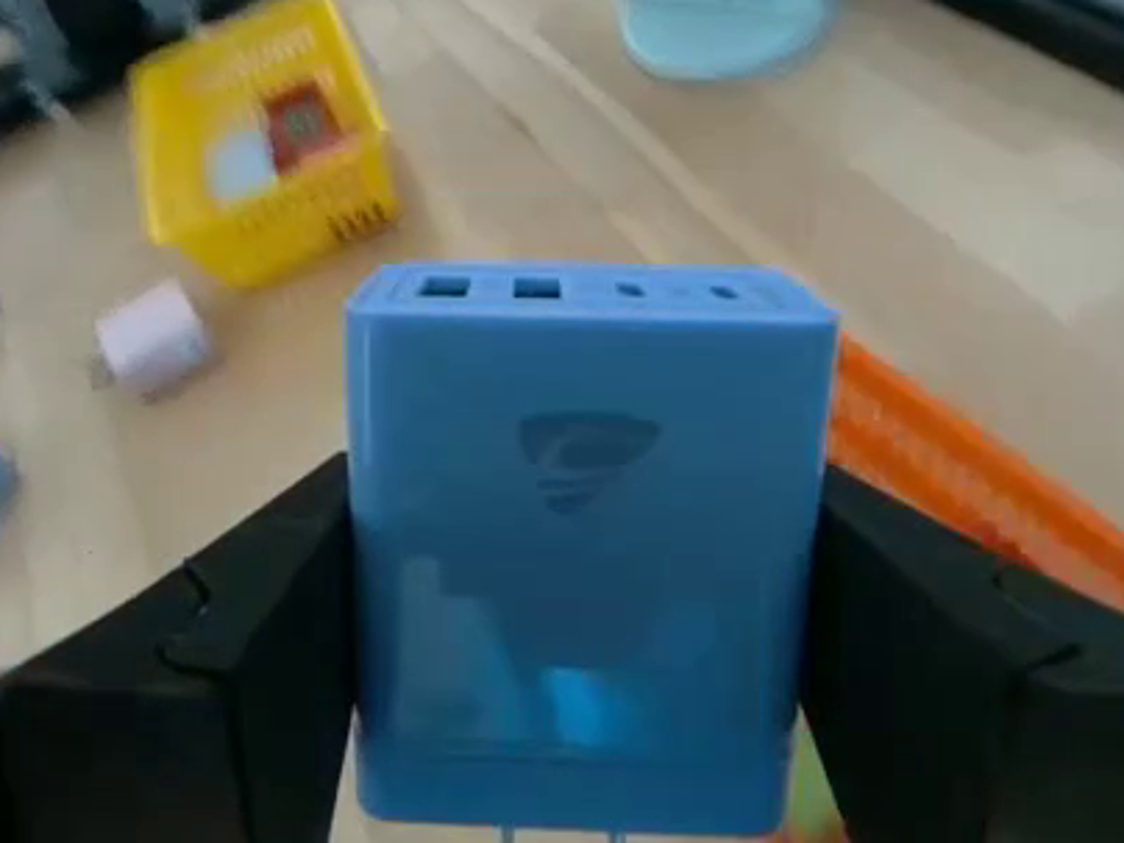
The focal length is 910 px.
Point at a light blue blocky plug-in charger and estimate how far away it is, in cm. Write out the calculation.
Location: (582, 535)
Opposite edges: (353, 539), (809, 553)
Apparent span = √((809 - 353)² + (553 - 539)²) = 456 px
True span ≈ 4.2 cm
Depth = focal length × true span / apparent span = 910 × 4.2 / 456 = 8.4 cm
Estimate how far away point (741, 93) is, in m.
0.420
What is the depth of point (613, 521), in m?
0.083
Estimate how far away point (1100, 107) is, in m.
0.356
